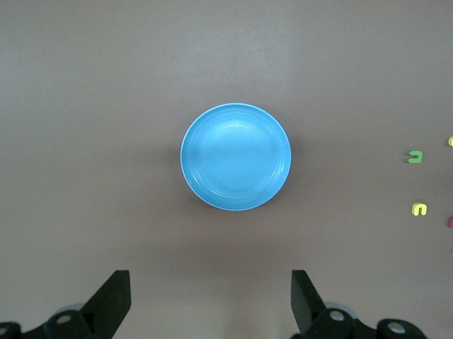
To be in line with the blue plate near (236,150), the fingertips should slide 2.4 cm to the right.
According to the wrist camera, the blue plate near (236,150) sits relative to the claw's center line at 7.3 cm up.
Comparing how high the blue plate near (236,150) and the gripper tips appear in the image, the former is higher.
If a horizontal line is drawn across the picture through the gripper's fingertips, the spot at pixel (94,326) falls below it.
